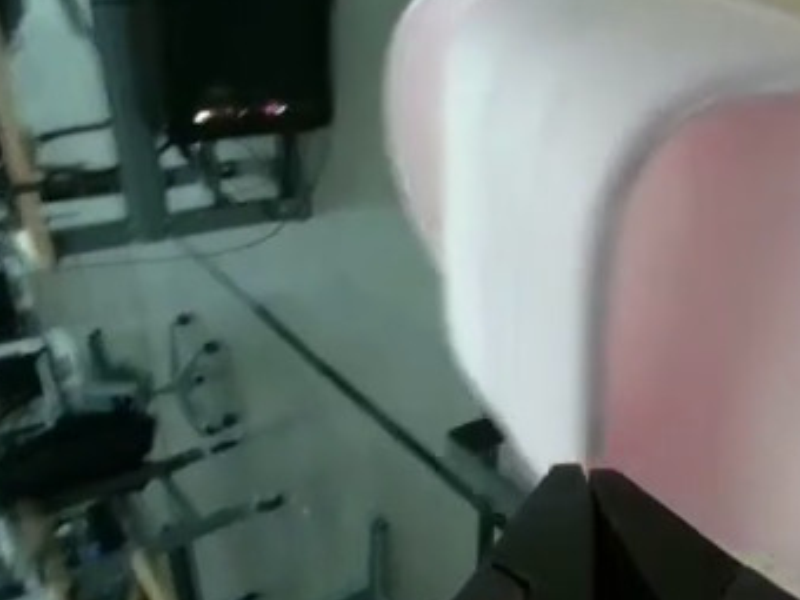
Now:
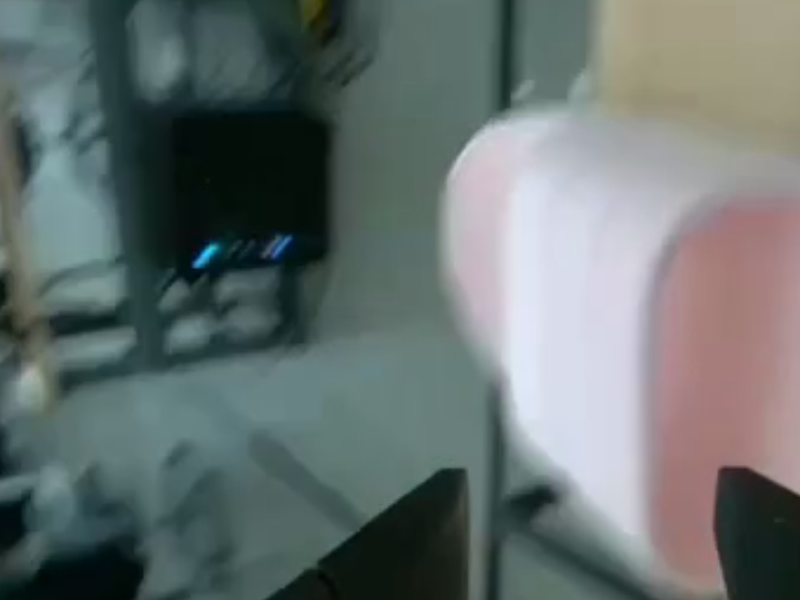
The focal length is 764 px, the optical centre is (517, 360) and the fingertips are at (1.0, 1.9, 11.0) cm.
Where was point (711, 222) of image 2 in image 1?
[703, 120]
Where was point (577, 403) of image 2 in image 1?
[513, 337]
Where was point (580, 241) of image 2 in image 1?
[522, 138]
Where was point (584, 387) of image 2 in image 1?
[520, 321]
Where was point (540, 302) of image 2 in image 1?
[476, 211]
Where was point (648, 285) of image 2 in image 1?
[598, 204]
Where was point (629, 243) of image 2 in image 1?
[580, 147]
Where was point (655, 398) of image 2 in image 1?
[604, 337]
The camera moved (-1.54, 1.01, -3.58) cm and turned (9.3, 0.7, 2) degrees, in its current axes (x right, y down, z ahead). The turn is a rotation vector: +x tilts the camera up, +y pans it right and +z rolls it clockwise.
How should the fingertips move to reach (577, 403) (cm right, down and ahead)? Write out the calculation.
In image 1: (513, 337)
Lens distortion: small
With the camera's turn undone = (513, 337) rotated by (-9.3, -0.7, -2) degrees = (505, 462)
Parallax in x = 505 − 577 = -72 px
Pixels from centre = 505 − 517 = -12 px
Depth = (focal length × move right − pixels from centre × move ahead) / parallax = (764 × (-1.54) − (-12) × (-3.58)) / (-72) = (-1176.56 − 42.96) / (-72) = -1219.52 / (-72) = 16.9 cm
Right of the camera = (x − centre x) × depth / focal length = (577 − 517) × 16.9 / 764 = 1.3 cm
Down from the camera = (y − centre y) × depth / focal length = (403 − 360) × 16.9 / 764 = 1.0 cm
Offset = (right, down, depth) − fingertips = (1.3, 1.0, 16.9) − (1.0, 1.9, 11.0) = (0.3, -0.9, 5.9) cm
Would the fingertips close on that exact spot? no
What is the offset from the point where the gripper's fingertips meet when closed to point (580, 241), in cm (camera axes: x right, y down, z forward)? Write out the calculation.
In image 1: (522, 138)
Lens distortion: small
With the camera's turn undone = (522, 138) rotated by (-9.3, -0.7, -2) degrees = (507, 268)
Parallax in x = 507 − 580 = -73 px
Pixels from centre = 507 − 517 = -10 px
Depth = (focal length × move right − pixels from centre × move ahead) / parallax = (764 × (-1.54) − (-10) × (-3.58)) / (-73) = (-1176.56 − 35.8) / (-73) = -1212.36 / (-73) = 16.6 cm
Right of the camera = (x − centre x) × depth / focal length = (580 − 517) × 16.6 / 764 = 1.4 cm
Down from the camera = (y − centre y) × depth / focal length = (241 − 360) × 16.6 / 764 = -2.6 cm
Offset = (right, down, depth) − fingertips = (1.4, -2.6, 16.6) − (1.0, 1.9, 11.0) = (0.4, -4.5, 5.6) cm
Would the fingertips close on that exact spot? no
